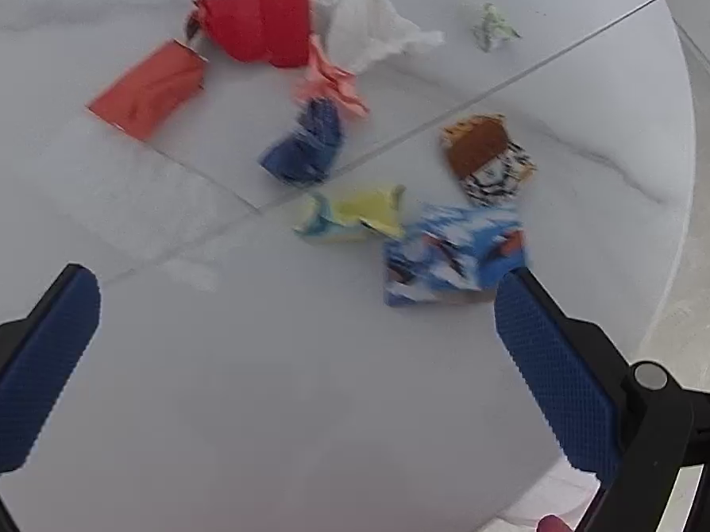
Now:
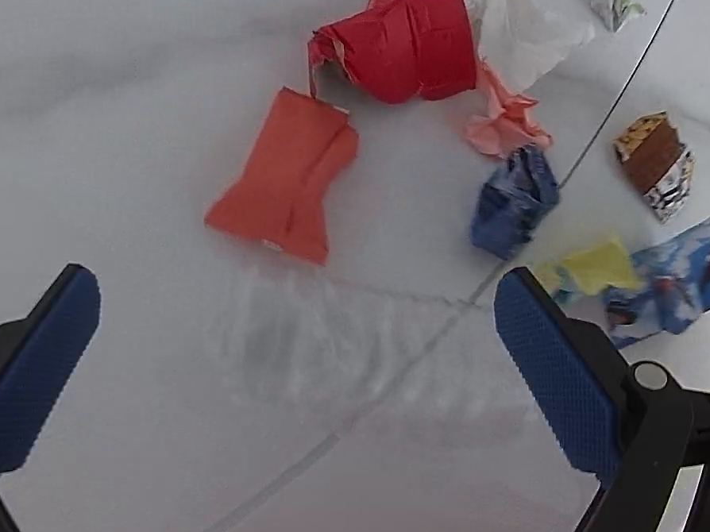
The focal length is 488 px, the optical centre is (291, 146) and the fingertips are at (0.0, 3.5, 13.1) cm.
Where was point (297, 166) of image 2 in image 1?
[149, 80]
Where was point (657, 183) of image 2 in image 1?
[475, 172]
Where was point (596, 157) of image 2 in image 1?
[424, 140]
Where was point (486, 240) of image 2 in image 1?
[270, 162]
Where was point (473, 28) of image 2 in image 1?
[317, 16]
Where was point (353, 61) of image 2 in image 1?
[211, 22]
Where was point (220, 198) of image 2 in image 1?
[100, 95]
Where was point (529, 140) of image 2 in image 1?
[334, 101]
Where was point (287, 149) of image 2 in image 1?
[150, 72]
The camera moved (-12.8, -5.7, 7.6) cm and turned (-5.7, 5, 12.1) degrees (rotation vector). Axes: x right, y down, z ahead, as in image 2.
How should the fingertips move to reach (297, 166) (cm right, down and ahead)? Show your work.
Match in image 1: (149, 80)
Lens distortion: small
Corrected for the turn = (149, 80) rotated by (5.7, -5, -12.1) degrees = (82, 65)
Parallax in x = 82 - 297 = -215 px
Pixels from centre = 82 - 291 = -209 px
Depth = (focal length × move right - pixels from centre × move ahead) / parallax = (488 × (-12.8) - (-209) × 7.6) / (-215) = (-6246.4 - (-1588.4)) / (-215) = -4658 / (-215) = 21.7 cm
Right of the camera = (x - centre x) × depth / focal length = (297 - 291) × 21.7 / 488 = 0.3 cm
Down from the camera = (y - centre y) × depth / focal length = (166 - 146) × 21.7 / 488 = 0.9 cm
Offset = (right, down, depth) - fingertips = (0.3, 0.9, 21.7) - (0.0, 3.5, 13.1) = (0.3, -2.6, 8.6) cm
Would the fingertips close on that exact spot? no
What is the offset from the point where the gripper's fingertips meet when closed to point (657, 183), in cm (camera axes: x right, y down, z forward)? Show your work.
Match in image 1: (475, 172)
Lens distortion: too large to triangulate
Estimated depth ≈ 23.0 cm
Right of the camera ≈ 21.9 cm
Down from the camera ≈ 2.2 cm
Offset = (right, down, depth) - fingertips = (21.9, 2.2, 23.0) - (0.0, 3.5, 13.1) = (21.9, -1.3, 9.9) cm
Would the fingertips close on that exact spot? no
